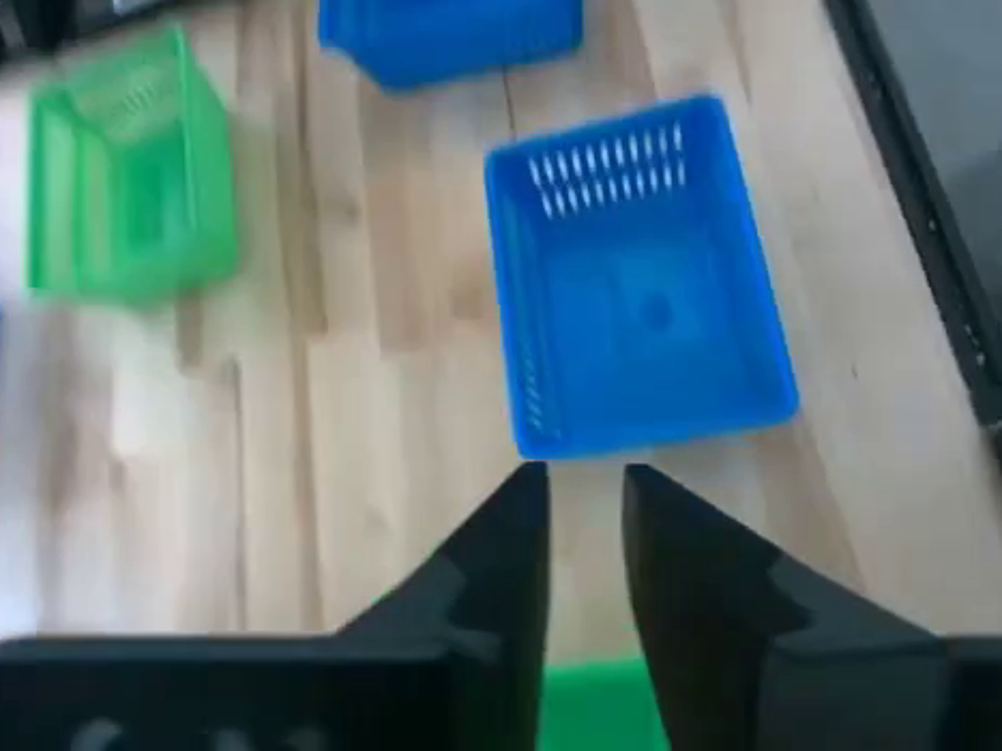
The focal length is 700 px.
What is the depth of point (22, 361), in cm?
44.1
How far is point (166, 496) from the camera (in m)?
0.389
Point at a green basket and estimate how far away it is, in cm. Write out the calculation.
Pixel: (134, 192)
Endpoints: (133, 46), (133, 301)
Size in pixels = 301 - 46 = 255 px
True size: about 16.0 cm
Distance from the camera = focal length * true size / size in pixels = 700 * 16.0 / 255 = 43.9 cm
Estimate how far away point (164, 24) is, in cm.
49.5
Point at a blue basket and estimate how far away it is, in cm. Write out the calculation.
Pixel: (428, 31)
Endpoints: (320, 34), (582, 34)
Size in pixels = 582 - 320 = 262 px
True size: about 14.4 cm
Distance from the camera = focal length * true size / size in pixels = 700 * 14.4 / 262 = 38.5 cm
